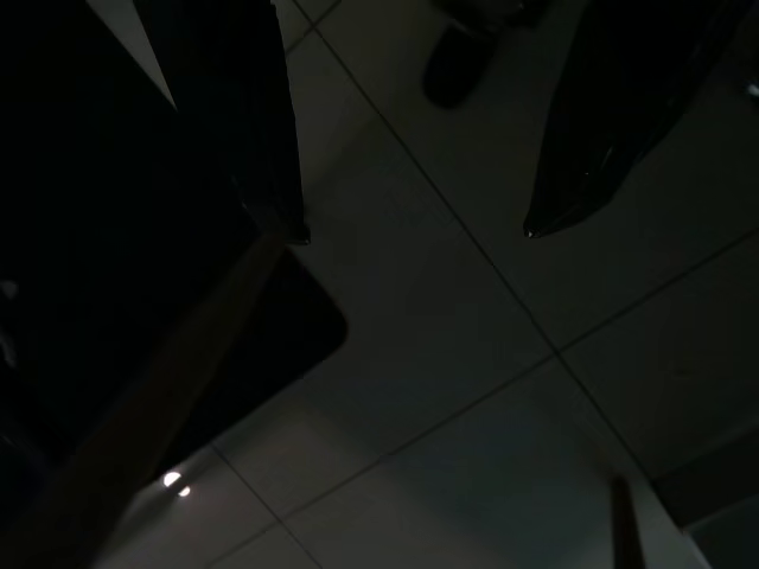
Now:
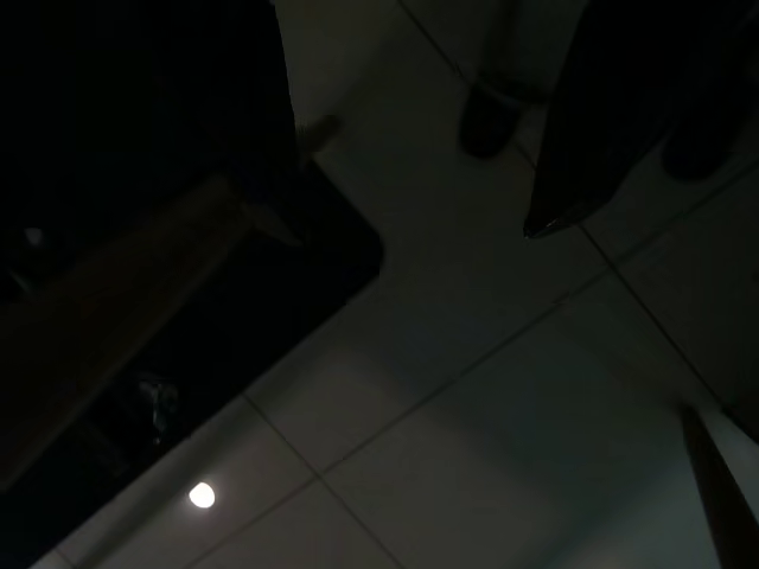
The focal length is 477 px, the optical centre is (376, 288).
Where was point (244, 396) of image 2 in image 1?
[212, 446]
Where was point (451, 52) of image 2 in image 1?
[415, 153]
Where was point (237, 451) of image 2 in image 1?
[204, 494]
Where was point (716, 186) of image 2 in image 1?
[652, 290]
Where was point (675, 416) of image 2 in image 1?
[607, 486]
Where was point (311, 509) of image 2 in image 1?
[272, 549]
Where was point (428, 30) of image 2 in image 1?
[394, 131]
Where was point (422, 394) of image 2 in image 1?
[379, 453]
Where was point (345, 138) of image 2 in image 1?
[313, 222]
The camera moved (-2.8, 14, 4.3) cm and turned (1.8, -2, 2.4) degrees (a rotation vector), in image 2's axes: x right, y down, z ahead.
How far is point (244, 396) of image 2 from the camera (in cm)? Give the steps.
In image 1: (212, 446)
Lens distortion: small
Corrected for the turn = (212, 446) rotated by (-1.8, 2, -2.4) degrees = (236, 467)
Parallax in y = 467 − 396 = 71 px
Pixels from centre = 467 − 288 = 179 px
Depth = (focal length × move down − pixels from centre × move ahead) ÷ parallax = (477 × 14 − 179 × 4.3) ÷ 71 = (6678 − 769.7) ÷ 71 = 5908.3 ÷ 71 = 83.2 cm
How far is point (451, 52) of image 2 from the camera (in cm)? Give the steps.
In image 1: (415, 153)
Lens distortion: small
Corrected for the turn = (415, 153) rotated by (-1.8, 2, -2.4) degrees = (426, 167)
Parallax in y = 167 − 52 = 115 px
Pixels from centre = 167 − 288 = -121 px
Depth = (focal length × move down − pixels from centre × move ahead) ÷ parallax = (477 × 14 − (-121) × 4.3) ÷ 115 = (6678 − (-520.3)) ÷ 115 = 7198.3 ÷ 115 = 62.6 cm
